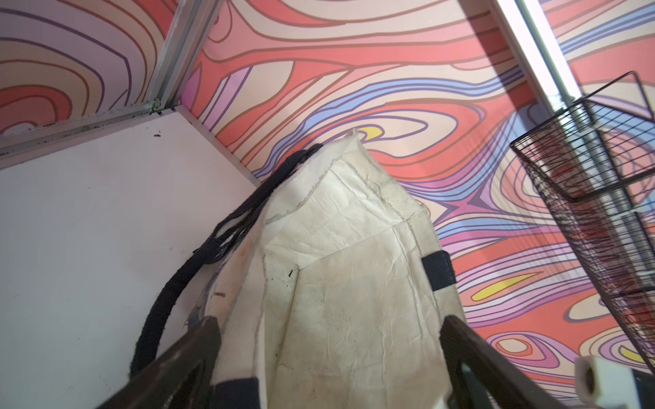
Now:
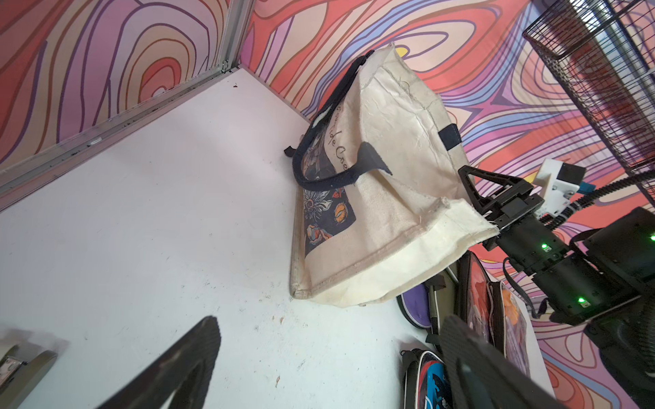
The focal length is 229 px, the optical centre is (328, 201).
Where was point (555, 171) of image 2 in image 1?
moved
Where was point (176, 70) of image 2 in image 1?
[61, 103]
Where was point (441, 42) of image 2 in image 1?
[419, 131]
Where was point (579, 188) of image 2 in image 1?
moved
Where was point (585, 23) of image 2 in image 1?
[574, 147]
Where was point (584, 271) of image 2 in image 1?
moved
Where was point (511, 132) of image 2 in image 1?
[487, 235]
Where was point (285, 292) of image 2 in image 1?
out of view
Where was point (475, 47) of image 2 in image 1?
[456, 143]
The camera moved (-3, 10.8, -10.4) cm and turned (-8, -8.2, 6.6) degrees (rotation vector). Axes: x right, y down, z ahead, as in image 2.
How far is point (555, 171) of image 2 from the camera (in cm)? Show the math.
Match in image 1: it moved, so can't triangulate
Estimated depth ≈ 31.8 cm
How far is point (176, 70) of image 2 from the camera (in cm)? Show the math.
Match in image 1: (61, 103)
Lens distortion: small, but non-square pixels can throw off triangulation
Estimated depth ≈ 42.6 cm
